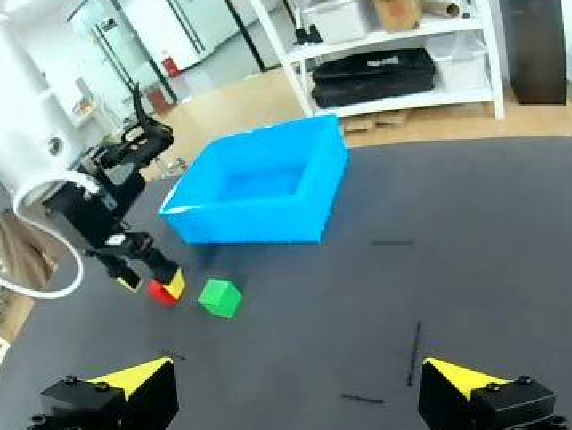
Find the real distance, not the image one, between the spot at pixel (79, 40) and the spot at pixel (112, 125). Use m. 1.491m
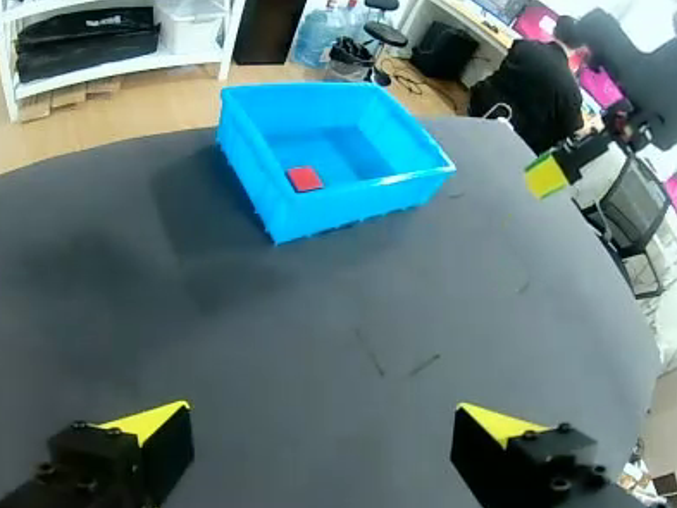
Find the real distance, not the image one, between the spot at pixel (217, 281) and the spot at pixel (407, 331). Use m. 0.179m
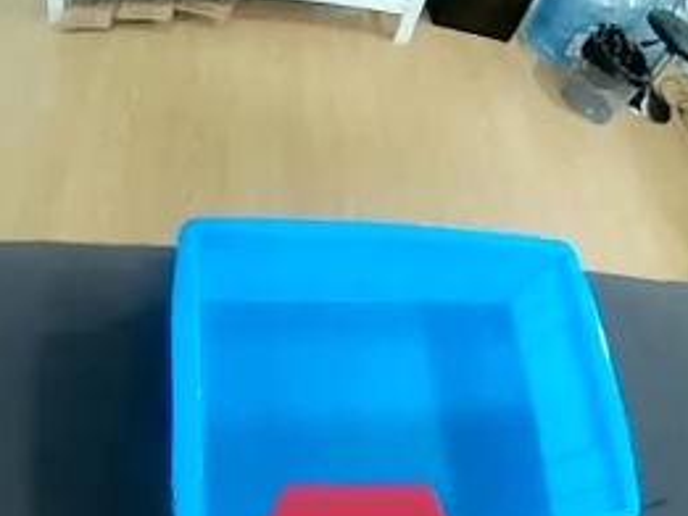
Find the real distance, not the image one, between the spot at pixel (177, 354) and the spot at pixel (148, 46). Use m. 1.482m
